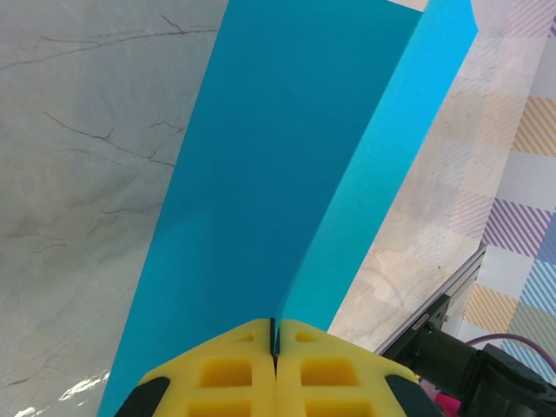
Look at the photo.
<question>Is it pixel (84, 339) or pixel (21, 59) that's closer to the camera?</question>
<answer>Pixel (21, 59).</answer>
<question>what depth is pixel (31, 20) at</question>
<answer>Roughly 3.0 in.</answer>
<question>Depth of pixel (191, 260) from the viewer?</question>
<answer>Roughly 4.4 in.</answer>
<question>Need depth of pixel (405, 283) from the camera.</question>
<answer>Roughly 13.4 in.</answer>
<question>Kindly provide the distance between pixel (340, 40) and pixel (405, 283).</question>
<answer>Roughly 11.8 in.</answer>
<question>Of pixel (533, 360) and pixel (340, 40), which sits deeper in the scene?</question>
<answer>Pixel (533, 360).</answer>
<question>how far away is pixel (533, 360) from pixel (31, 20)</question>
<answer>Roughly 31.7 in.</answer>
